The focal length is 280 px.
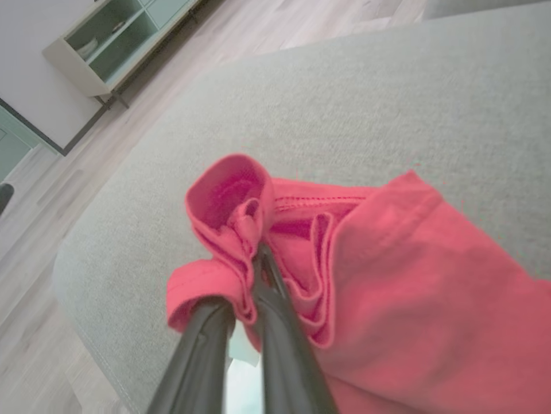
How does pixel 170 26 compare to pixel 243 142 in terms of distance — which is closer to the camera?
pixel 243 142

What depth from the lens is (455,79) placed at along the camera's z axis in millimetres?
238

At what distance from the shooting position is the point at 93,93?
5.757 ft

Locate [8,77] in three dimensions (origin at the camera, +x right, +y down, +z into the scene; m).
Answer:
(-1.534, -0.757, 1.475)

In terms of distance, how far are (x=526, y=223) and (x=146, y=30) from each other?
2.28 metres

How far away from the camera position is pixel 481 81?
0.739 feet

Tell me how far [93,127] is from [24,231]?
846 mm

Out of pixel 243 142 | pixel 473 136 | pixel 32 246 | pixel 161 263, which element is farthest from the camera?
pixel 32 246

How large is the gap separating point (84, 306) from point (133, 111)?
1.71 metres

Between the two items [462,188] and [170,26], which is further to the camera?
[170,26]

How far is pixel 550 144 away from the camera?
6.87 inches

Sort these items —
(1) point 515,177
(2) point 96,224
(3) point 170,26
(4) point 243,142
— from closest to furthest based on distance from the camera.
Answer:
(1) point 515,177 < (4) point 243,142 < (2) point 96,224 < (3) point 170,26

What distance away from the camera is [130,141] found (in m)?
1.46

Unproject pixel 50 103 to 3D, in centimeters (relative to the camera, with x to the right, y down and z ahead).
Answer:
(-141.5, -66.2, 165.5)

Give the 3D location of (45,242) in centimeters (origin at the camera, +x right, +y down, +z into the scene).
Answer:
(-111.6, 16.9, 123.4)

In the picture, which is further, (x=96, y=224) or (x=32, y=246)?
(x=32, y=246)

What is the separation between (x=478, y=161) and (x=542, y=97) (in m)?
0.06

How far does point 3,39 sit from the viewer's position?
1.43 metres

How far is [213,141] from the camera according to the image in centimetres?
34.8

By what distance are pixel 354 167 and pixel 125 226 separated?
276 millimetres

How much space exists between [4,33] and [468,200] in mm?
2286

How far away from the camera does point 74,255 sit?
36.9 cm

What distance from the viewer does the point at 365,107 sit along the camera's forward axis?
0.855ft
